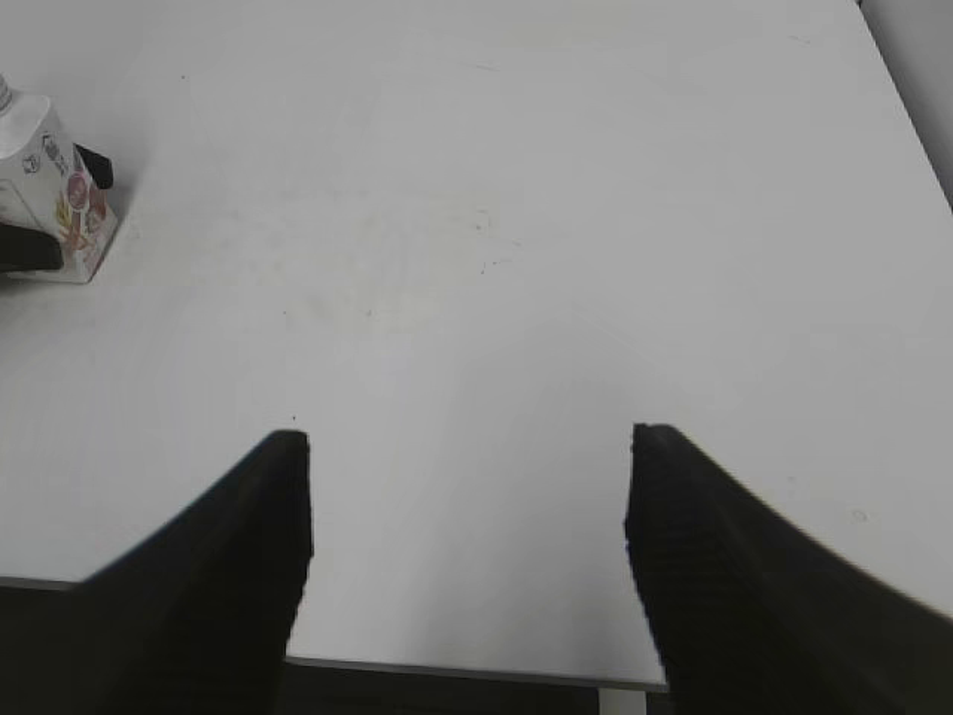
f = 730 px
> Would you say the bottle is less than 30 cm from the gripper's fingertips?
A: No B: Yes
A
